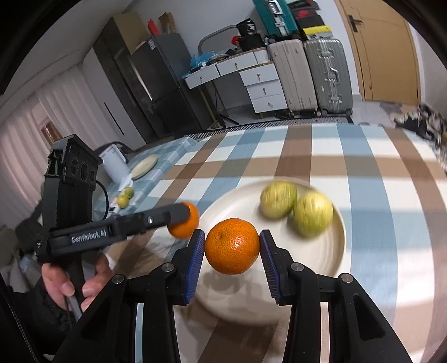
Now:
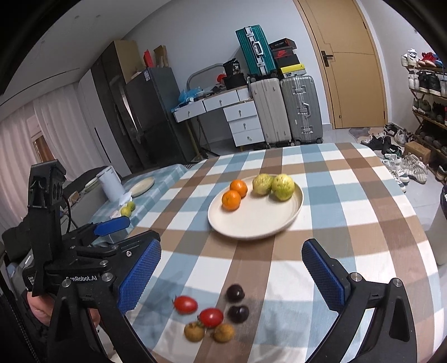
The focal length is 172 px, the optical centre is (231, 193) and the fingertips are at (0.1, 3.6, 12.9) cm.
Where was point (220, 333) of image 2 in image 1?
out of view
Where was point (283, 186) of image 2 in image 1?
[315, 219]
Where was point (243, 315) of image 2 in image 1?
out of view
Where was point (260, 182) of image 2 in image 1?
[273, 200]
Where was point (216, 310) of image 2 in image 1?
out of view
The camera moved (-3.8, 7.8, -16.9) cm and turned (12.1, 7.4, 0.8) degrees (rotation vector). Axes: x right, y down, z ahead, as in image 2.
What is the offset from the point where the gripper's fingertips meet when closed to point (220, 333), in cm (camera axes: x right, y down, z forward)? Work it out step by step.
In image 1: out of view, so can't triangulate
Depth by eye ~ 15.7 cm
Right of the camera ~ -1.3 cm
Down from the camera ~ 17.1 cm
Offset = (right, down, depth) - fingertips = (-1.3, 17.1, 15.7) - (0.1, 3.6, 12.9) = (-1.4, 13.5, 2.8) cm
Between the fingers? no
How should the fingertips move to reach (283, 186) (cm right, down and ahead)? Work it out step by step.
In image 1: (315, 219)
Lens distortion: small
Corrected for the turn = (315, 219) rotated by (-12.1, -7.4, -0.8) degrees = (293, 254)
Shift in y = 254 - 186 = 68 px
Pixels from centre = 254 - 193 = 61 px
Depth = (focal length * move down - pixels from centre * move ahead) / shift = (172 * 7.8 - 61 * (-16.9)) / 68 = (1341.6 - (-1030.9)) / 68 = 2372.5 / 68 = 34.9 cm
Right of the camera ~ 10.9 cm
Down from the camera ~ -1.5 cm
Offset = (right, down, depth) - fingertips = (10.9, -1.5, 34.9) - (0.1, 3.6, 12.9) = (10.8, -5.1, 22.0) cm
Between the fingers? no
